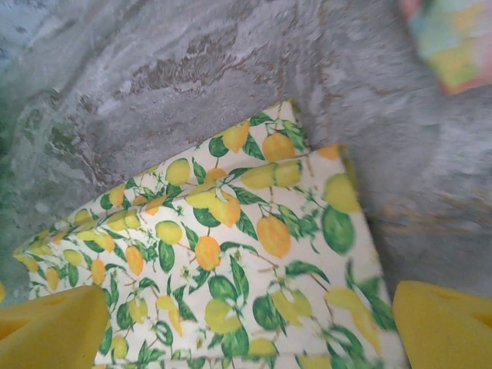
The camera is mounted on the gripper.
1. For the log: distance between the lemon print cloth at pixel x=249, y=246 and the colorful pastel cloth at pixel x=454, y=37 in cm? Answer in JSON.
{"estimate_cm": 13.6}
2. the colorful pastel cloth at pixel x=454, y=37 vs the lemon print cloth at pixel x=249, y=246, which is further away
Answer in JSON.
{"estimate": "lemon print cloth"}
